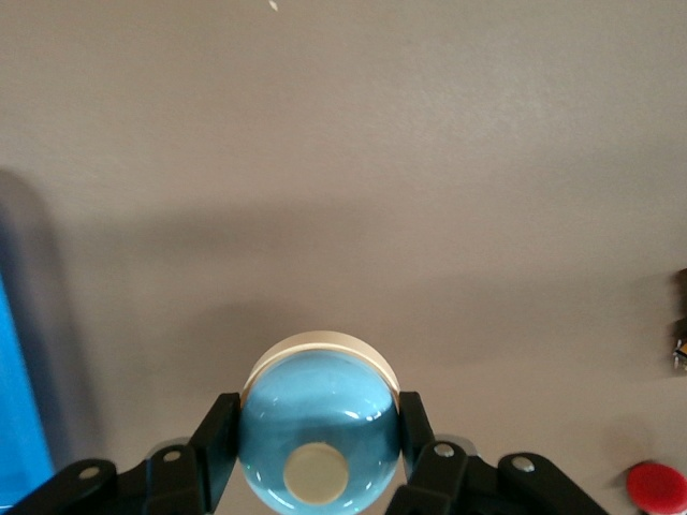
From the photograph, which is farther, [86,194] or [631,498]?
[631,498]

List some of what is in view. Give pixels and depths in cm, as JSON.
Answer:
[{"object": "red button cap", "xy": [655, 485], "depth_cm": 29.1}, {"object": "bell", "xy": [318, 435], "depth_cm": 12.7}]

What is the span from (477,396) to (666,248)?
0.527 ft

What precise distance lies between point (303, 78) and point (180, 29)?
0.248ft

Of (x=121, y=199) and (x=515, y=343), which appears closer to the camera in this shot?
(x=121, y=199)

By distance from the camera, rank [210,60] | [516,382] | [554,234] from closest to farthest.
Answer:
[210,60] < [554,234] < [516,382]

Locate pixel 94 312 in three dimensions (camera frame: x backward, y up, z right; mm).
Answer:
(-271, -35, -165)

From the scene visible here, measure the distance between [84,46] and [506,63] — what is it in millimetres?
248

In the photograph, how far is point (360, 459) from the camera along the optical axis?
12.9cm

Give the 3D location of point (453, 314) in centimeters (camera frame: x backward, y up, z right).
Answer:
(-27.9, -3.7, 7.2)

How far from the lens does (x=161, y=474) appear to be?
10.4 cm

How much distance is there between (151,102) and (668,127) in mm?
319

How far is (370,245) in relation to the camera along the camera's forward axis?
268 mm

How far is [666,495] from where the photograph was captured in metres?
0.28

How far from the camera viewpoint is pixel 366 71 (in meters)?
0.25

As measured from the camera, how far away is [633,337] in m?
0.29

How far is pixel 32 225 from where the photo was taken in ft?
0.85

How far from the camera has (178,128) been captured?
250mm
